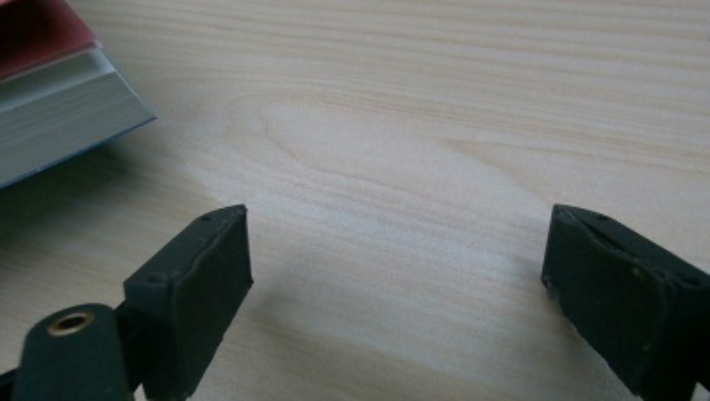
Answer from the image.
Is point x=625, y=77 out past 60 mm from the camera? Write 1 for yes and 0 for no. 1
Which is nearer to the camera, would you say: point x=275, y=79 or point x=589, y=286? Point x=589, y=286.
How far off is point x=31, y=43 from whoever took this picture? 99 mm.
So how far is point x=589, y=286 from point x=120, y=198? 138 mm.
